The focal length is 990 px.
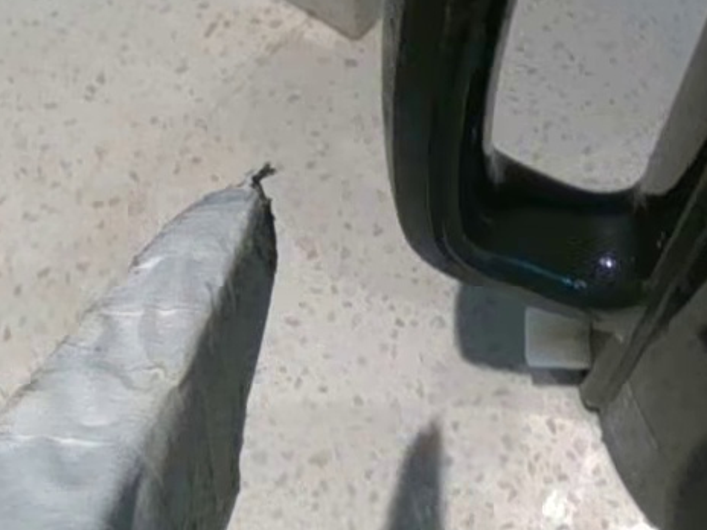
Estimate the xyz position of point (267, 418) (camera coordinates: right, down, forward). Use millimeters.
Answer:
(-23, 44, 292)

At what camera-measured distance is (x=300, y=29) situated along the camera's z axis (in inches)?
14.21

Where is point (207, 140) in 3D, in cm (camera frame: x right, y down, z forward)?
(-4.6, -4.1, 34.0)

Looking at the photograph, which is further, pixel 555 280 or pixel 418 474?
pixel 418 474

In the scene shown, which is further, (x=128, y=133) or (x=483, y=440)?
(x=128, y=133)

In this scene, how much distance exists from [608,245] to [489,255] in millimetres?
26

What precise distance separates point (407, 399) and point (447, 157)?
0.135m

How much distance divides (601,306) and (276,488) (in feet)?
0.388

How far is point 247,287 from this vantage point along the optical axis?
0.122m

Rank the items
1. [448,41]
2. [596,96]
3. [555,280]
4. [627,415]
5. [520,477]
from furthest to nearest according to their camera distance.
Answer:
[596,96], [520,477], [627,415], [555,280], [448,41]

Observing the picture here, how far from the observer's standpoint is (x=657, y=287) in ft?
0.651

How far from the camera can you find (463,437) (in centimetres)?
28.4

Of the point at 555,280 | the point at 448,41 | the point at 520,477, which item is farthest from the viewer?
the point at 520,477

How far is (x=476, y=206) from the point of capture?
193 mm

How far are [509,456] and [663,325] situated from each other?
9.1cm

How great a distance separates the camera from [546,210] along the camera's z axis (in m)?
0.206

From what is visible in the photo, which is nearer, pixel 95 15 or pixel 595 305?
pixel 595 305

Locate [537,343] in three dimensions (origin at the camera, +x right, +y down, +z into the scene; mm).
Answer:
(50, 22, 265)

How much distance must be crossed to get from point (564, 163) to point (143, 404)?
253 mm

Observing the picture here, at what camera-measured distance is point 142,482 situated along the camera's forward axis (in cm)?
9.2

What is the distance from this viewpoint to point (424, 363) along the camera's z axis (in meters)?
0.296

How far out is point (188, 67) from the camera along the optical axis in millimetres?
355

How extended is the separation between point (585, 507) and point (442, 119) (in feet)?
0.505
